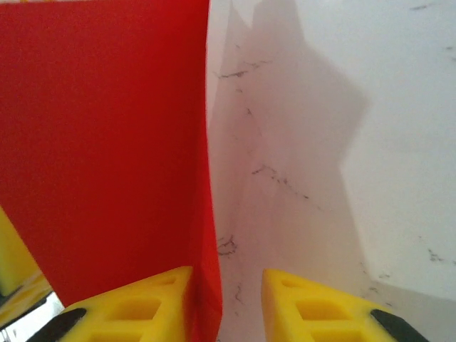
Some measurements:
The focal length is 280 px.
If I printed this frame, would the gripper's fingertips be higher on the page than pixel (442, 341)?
Yes.
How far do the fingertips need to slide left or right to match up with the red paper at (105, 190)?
3.8 centimeters left.
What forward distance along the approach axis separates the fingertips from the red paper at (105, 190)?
0.5 centimeters.
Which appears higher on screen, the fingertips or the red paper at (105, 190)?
The red paper at (105, 190).
